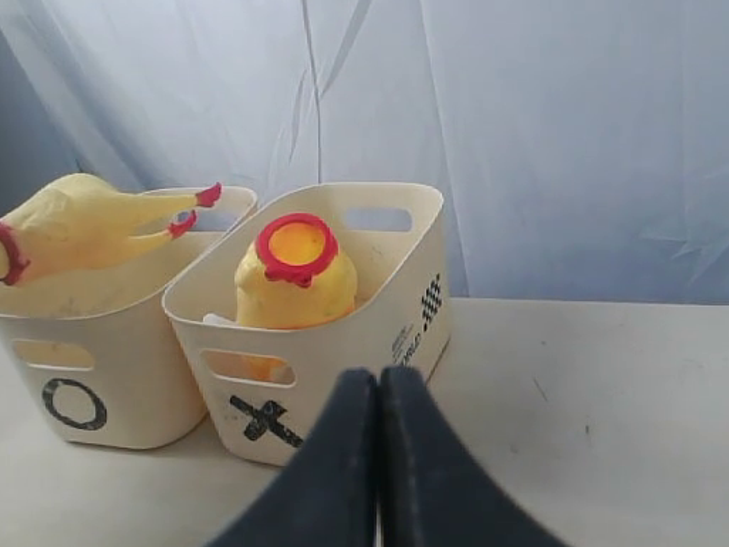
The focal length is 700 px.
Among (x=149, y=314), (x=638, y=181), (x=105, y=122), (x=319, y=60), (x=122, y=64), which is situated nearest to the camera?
(x=149, y=314)

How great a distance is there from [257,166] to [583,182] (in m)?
0.409

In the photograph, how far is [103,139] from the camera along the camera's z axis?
1095 millimetres

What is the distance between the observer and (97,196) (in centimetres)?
54.9

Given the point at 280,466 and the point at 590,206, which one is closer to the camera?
the point at 280,466

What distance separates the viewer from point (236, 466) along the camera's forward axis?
57.3 cm

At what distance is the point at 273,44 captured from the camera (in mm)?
797

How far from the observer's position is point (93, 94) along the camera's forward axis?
0.977 metres

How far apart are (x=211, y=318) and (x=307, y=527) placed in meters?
0.456

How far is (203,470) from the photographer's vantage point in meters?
0.577

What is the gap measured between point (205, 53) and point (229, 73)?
0.037 m

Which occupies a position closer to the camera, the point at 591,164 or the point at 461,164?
the point at 591,164

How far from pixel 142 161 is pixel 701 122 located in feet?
2.404

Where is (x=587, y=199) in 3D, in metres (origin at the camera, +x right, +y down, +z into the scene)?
(0.242, -0.080, 0.754)

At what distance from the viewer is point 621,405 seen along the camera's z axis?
0.554 m

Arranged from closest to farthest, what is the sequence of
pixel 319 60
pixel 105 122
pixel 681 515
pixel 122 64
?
pixel 681 515 → pixel 319 60 → pixel 122 64 → pixel 105 122

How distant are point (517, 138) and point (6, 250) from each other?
501mm

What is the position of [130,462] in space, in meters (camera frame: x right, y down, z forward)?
(-0.195, 0.157, 0.603)

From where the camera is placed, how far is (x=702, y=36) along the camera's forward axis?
24.52 inches

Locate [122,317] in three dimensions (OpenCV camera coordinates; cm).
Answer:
(-18.1, 3.3, 53.3)

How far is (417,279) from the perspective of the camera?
55.7cm

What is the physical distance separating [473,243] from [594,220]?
0.475ft
